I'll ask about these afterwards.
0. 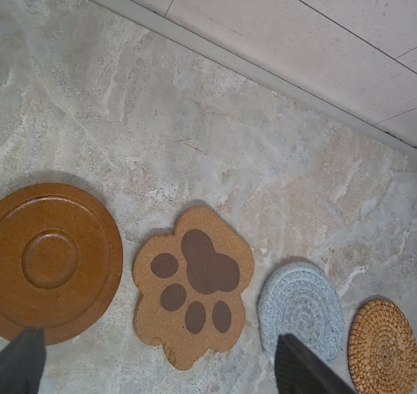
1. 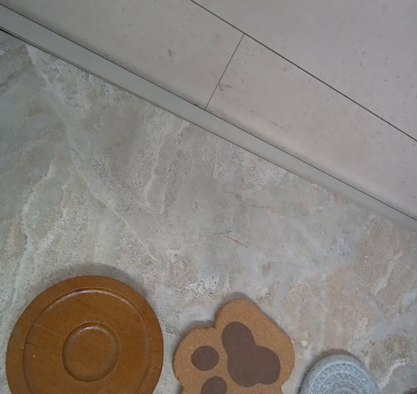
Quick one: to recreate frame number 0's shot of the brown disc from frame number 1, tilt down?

yes

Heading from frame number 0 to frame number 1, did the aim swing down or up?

up

